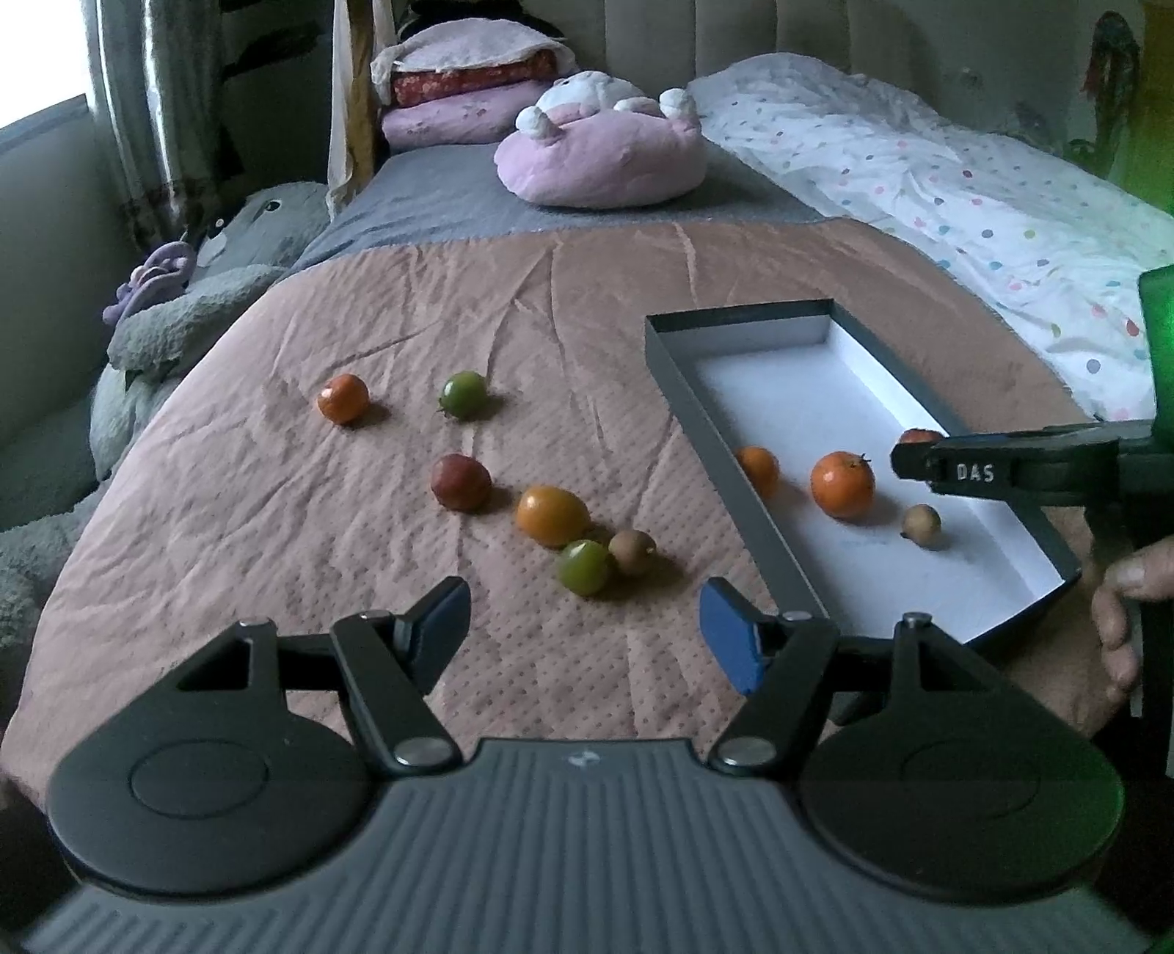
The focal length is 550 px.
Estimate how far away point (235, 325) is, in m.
0.510
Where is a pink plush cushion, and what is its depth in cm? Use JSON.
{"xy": [605, 160], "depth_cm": 64.7}
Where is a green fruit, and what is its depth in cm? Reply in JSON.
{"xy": [585, 564], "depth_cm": 26.9}
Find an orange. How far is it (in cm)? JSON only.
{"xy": [760, 465], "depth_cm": 30.2}
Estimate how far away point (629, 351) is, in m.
0.444
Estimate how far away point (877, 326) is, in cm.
47.9
